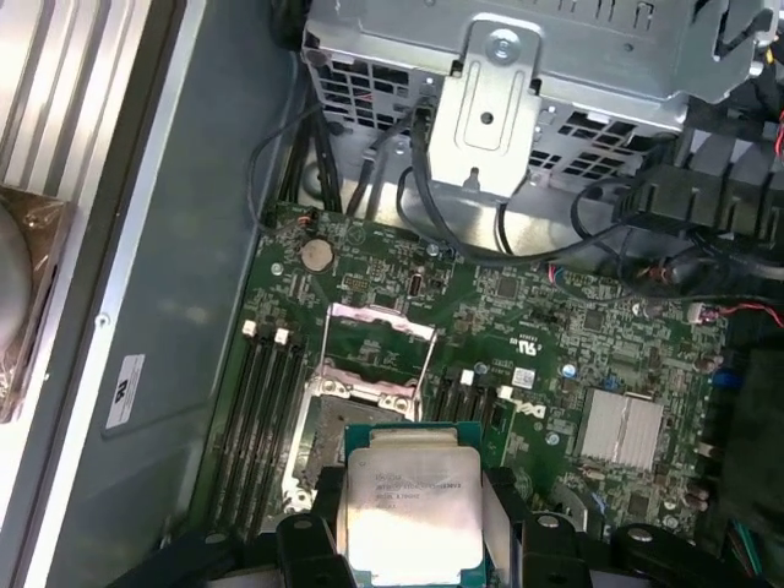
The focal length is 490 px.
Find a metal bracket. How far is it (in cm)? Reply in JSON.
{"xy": [496, 110], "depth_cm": 23.4}
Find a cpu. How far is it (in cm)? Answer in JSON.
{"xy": [410, 507], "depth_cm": 15.3}
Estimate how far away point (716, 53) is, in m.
0.206
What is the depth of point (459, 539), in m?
0.152
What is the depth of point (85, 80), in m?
0.347
